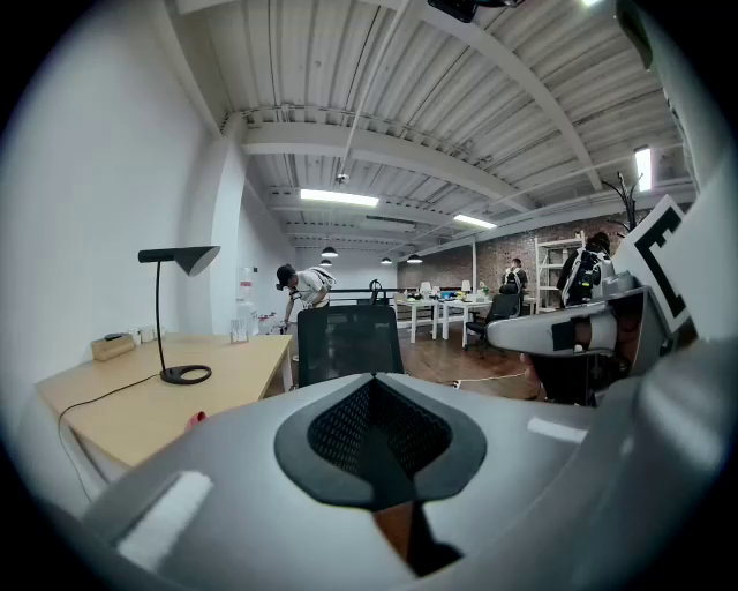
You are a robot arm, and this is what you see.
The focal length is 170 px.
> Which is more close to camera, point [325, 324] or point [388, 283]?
point [325, 324]
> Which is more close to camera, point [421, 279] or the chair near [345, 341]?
chair near [345, 341]
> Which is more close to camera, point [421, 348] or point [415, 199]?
point [421, 348]
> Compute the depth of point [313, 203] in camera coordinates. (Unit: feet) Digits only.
11.0
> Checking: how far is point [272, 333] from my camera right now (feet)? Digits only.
10.2
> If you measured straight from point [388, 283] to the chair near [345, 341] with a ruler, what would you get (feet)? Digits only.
15.7
